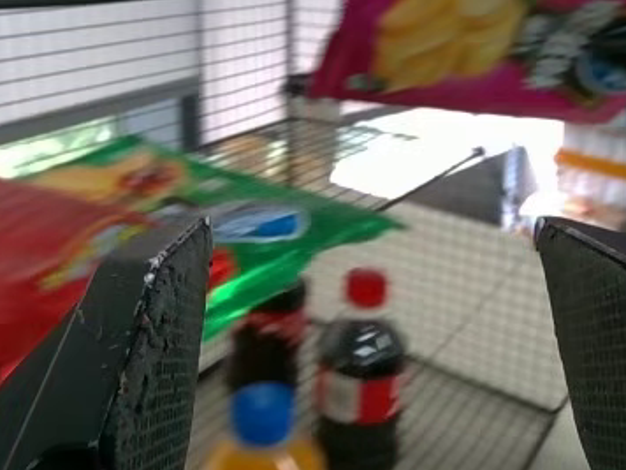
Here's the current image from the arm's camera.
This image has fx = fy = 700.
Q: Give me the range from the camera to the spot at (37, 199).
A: Roughly 11.8 in.
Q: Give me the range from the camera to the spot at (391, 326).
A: Roughly 17.1 in.
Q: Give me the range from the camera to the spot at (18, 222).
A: Roughly 11.1 in.
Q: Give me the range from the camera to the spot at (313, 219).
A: Roughly 12.8 in.
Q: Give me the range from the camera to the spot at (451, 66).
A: Roughly 12.3 in.
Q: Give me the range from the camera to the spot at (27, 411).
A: Roughly 2.5 in.
